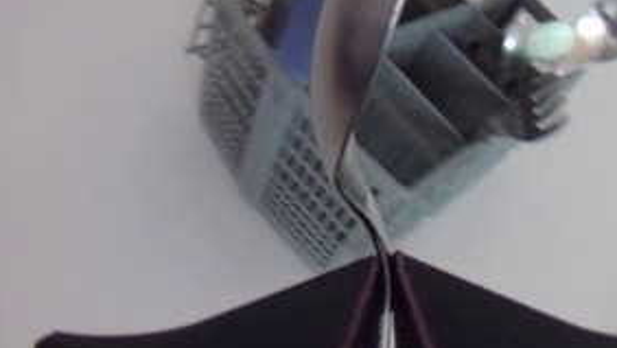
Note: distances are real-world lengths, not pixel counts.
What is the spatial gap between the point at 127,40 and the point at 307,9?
0.721ft

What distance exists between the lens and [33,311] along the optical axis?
23.9 centimetres

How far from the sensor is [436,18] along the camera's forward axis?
0.893 ft

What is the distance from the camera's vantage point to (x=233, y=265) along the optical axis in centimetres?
28.8

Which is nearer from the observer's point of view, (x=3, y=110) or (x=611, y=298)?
(x=3, y=110)

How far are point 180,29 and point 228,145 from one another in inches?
5.05

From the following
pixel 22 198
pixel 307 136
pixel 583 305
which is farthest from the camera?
pixel 583 305

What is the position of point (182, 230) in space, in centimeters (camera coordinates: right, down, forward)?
(-7.6, 3.4, 29.0)

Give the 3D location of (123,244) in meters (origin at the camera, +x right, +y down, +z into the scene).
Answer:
(-0.109, 0.042, 0.276)

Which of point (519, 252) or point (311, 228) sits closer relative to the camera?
point (311, 228)

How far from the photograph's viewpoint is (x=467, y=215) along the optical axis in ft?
1.159

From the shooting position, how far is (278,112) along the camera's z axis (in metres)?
0.232

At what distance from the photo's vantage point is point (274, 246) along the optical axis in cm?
30.2

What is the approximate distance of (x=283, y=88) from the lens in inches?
8.59

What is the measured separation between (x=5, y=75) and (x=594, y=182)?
0.505m

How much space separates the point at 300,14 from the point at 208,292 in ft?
0.540

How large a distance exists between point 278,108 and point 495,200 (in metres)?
0.216

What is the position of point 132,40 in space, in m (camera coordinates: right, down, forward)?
(-0.137, -0.098, 0.354)

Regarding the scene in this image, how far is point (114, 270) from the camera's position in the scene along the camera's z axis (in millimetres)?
266

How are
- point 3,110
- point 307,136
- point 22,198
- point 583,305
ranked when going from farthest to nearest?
point 583,305
point 3,110
point 22,198
point 307,136

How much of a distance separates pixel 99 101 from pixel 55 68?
0.047m

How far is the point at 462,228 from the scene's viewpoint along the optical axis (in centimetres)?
34.5

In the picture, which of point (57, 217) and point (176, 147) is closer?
point (57, 217)
